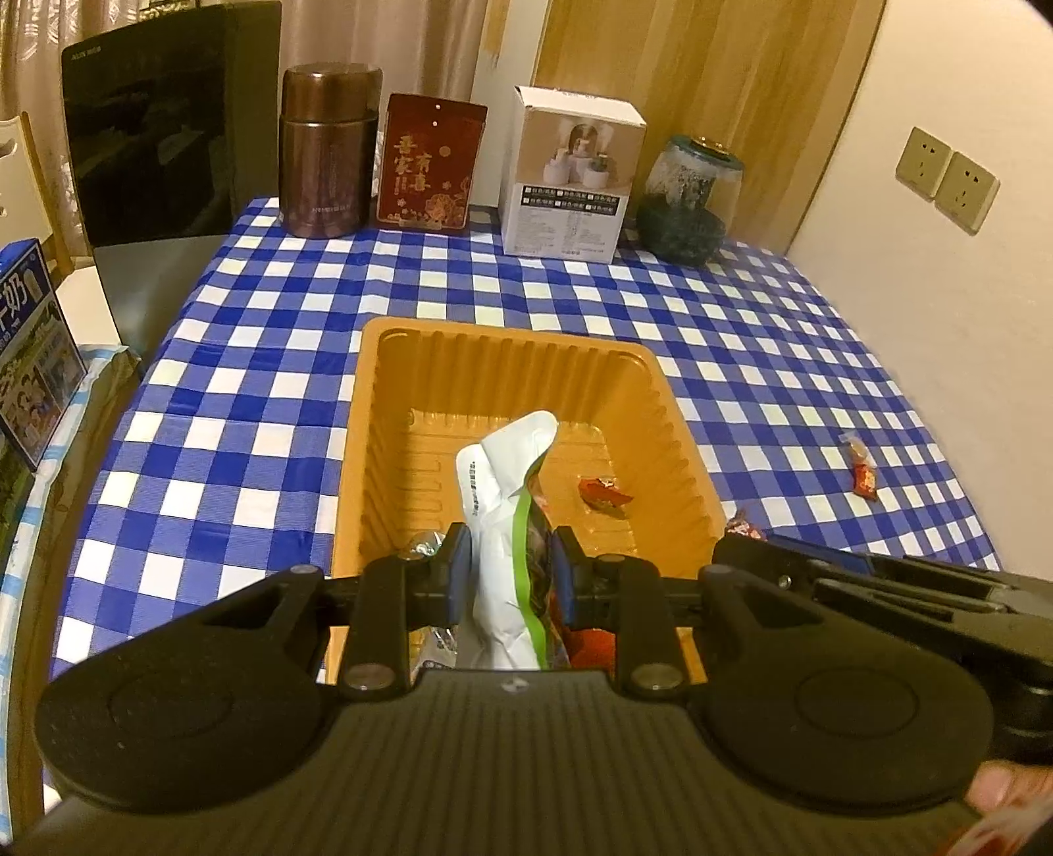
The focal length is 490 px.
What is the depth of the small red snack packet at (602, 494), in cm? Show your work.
Physical size ≈ 3.1 cm
Endpoints: (580, 494), (626, 494)
Apparent size = 626 − 580 = 46 px
Depth = focal length × physical size ÷ apparent size = 490 × 3.1 ÷ 46 = 33.0 cm
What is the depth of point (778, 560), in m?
0.140
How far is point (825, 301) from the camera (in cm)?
64.5
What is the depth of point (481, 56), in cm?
88.8
